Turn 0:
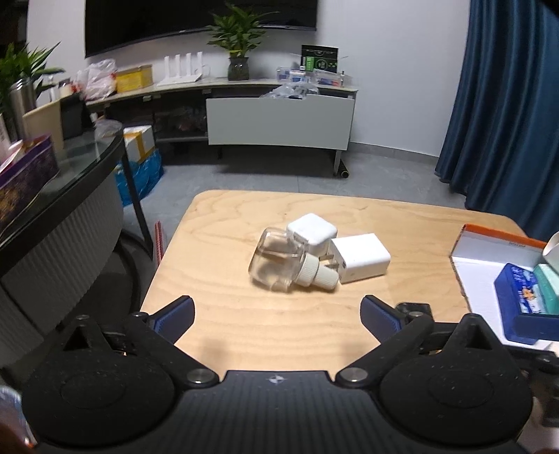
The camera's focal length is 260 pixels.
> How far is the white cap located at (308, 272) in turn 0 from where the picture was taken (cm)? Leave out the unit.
21.1
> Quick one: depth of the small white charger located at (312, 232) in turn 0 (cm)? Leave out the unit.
24.5
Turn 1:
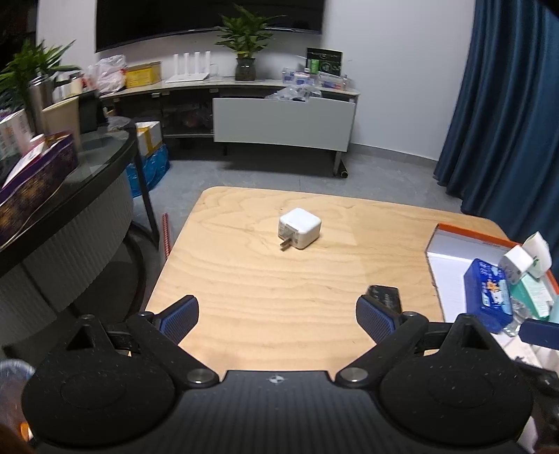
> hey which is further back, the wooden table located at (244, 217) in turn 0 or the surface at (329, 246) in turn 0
wooden table located at (244, 217) in turn 0
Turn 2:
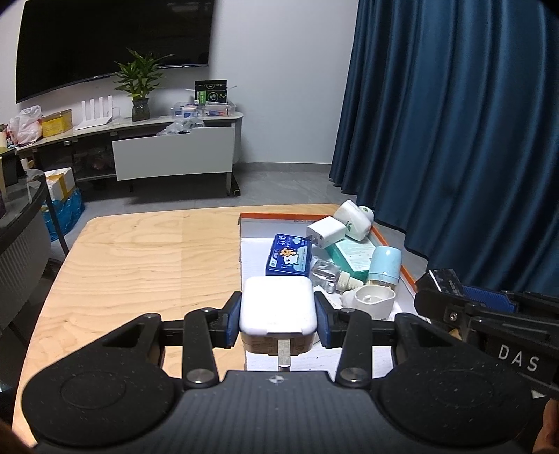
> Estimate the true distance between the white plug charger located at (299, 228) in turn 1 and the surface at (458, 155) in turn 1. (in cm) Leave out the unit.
148.0
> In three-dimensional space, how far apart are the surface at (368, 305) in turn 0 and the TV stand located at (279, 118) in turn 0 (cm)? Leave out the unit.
97.0
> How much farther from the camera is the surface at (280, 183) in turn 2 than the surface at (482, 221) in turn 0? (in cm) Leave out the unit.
129.4
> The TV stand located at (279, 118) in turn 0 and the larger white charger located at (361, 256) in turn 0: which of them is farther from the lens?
TV stand
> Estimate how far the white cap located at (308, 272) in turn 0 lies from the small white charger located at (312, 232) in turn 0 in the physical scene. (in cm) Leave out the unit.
4.9
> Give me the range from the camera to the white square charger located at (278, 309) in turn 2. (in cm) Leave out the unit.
12.2
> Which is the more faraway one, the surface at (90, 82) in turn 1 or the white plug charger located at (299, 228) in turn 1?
surface at (90, 82) in turn 1
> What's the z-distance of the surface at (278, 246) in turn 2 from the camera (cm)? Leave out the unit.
37.5
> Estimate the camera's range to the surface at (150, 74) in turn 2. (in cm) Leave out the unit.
104.3
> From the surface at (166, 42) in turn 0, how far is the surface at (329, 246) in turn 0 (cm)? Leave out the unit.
149.9
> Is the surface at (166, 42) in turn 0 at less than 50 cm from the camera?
no
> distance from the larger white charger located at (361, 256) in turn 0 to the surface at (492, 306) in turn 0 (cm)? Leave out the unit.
16.7
